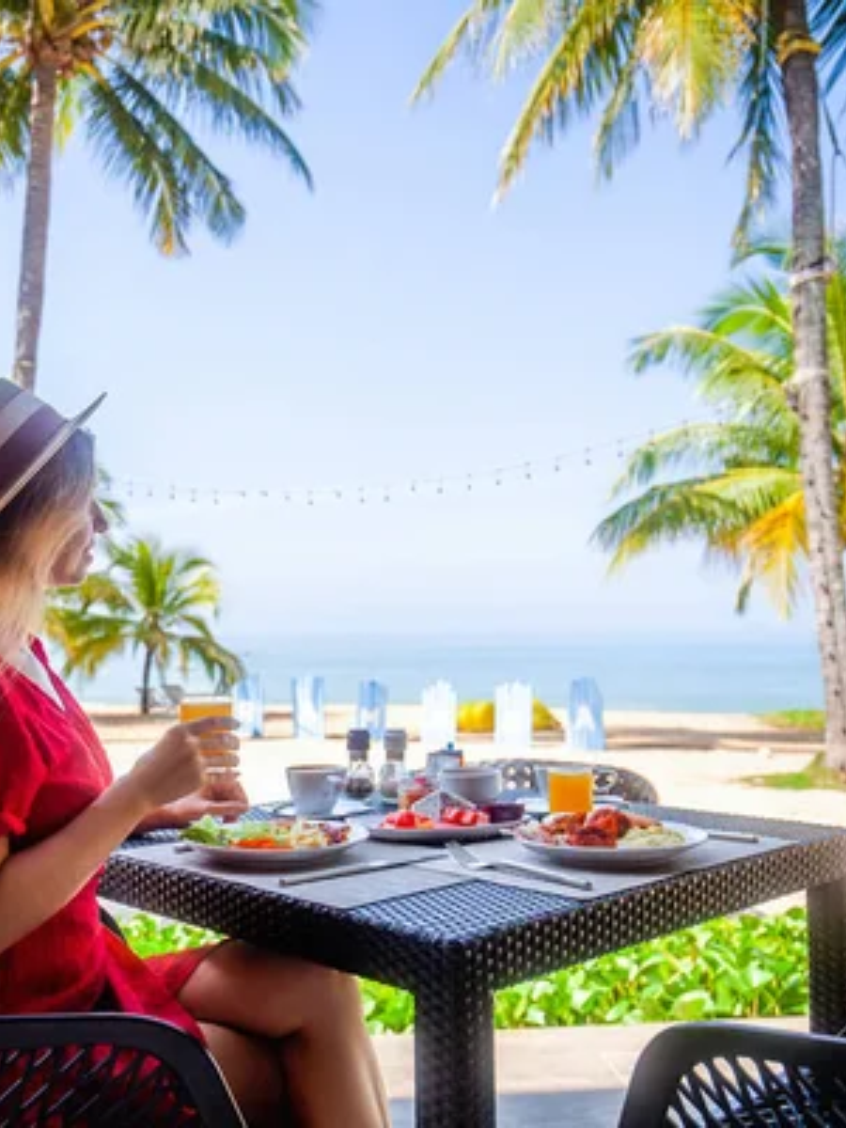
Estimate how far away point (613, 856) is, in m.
1.632
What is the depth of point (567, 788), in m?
2.018
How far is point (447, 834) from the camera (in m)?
1.881
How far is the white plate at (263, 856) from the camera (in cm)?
168.2
